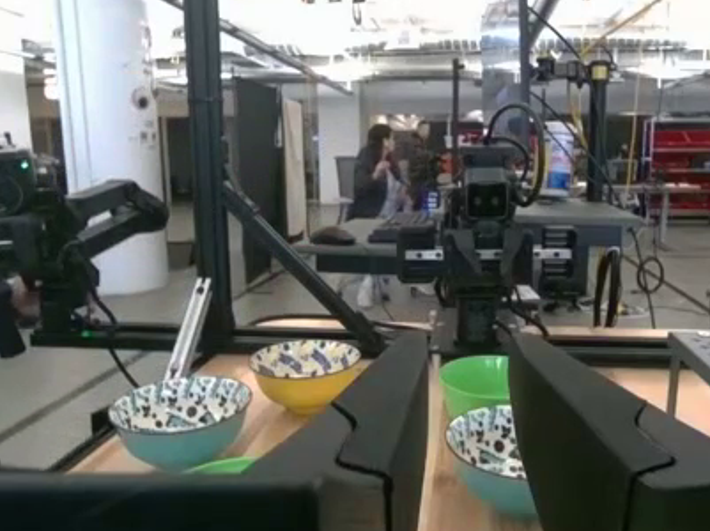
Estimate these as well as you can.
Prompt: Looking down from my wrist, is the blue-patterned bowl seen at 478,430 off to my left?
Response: No

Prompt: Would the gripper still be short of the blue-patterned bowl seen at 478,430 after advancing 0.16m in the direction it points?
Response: Yes

